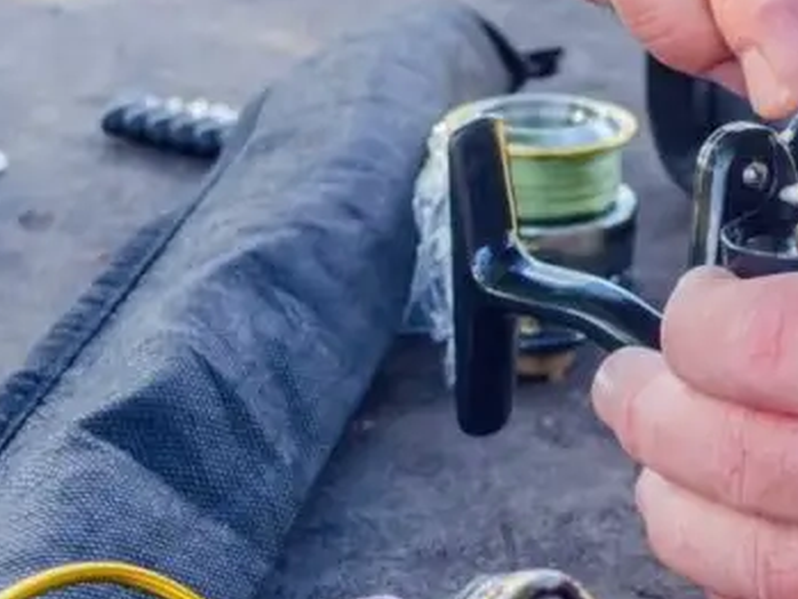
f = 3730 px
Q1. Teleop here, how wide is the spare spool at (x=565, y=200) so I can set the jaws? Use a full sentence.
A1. A grasp on the spare spool at (x=565, y=200) requires a jaw opening of about 2.0 inches.

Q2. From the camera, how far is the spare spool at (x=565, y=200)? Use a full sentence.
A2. The spare spool at (x=565, y=200) appears at a camera distance of 26.1 inches.

